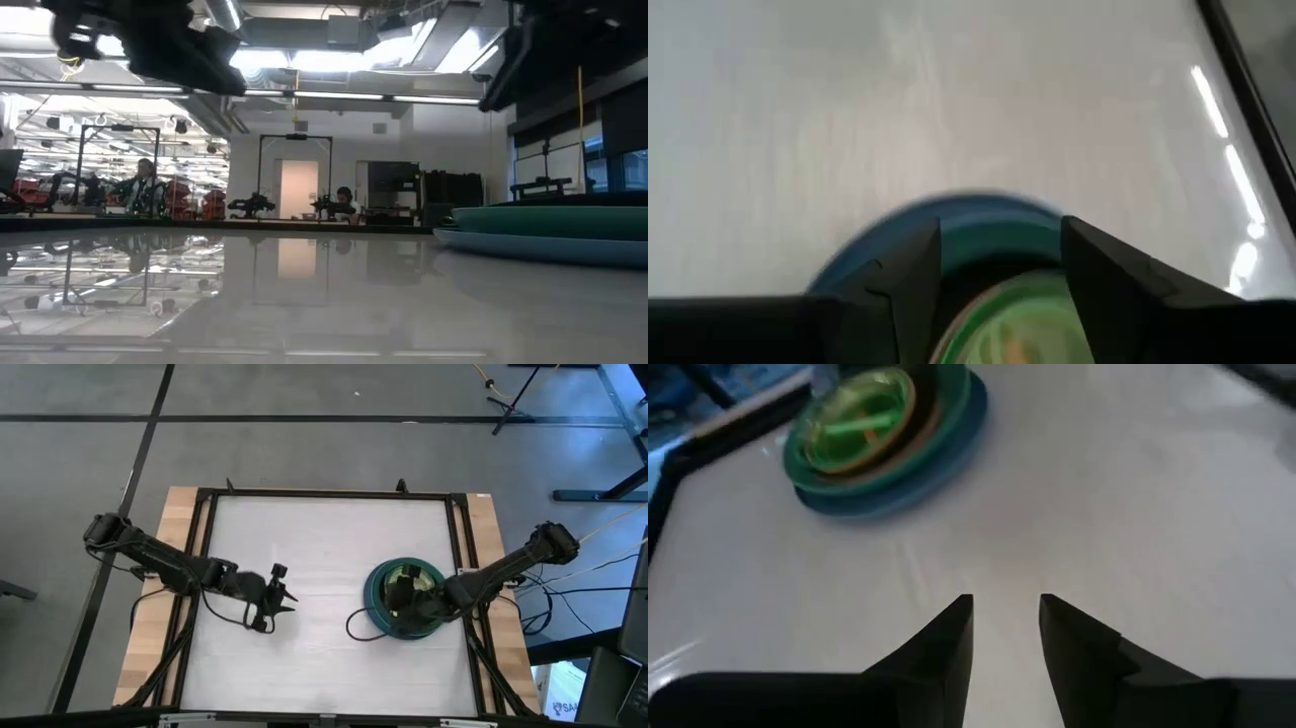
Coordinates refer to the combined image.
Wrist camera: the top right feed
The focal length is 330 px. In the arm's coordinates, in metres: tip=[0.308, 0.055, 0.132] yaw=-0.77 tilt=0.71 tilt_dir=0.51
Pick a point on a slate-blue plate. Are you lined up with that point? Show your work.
Slate-blue plate: pixel (953, 209)
Going straight down, the gripper lands at: (949, 264)
Offset right in the image ~ 0.004 m
Offset up in the image ~ 0.042 m
Image right, in the arm's axes = (cos(yaw), sin(yaw)) = (cos(-0.77), sin(-0.77)) = (0.718, -0.696)
Image up, in the arm's axes = (-sin(yaw), cos(yaw)) = (0.696, 0.718)
Move = offset right * image right + offset up * image up = 0.004 * (0.718, -0.696) + 0.042 * (0.696, 0.718) = (0.032, 0.027) m
Target = tip + move = (0.308, 0.055) + (0.032, 0.027) = (0.340, 0.082) m
Distance to move = sqrt(0.032**2 + 0.027**2) = 0.042 m
Lined up (within 0.02 m)? 0.042 >= 0.02, so no
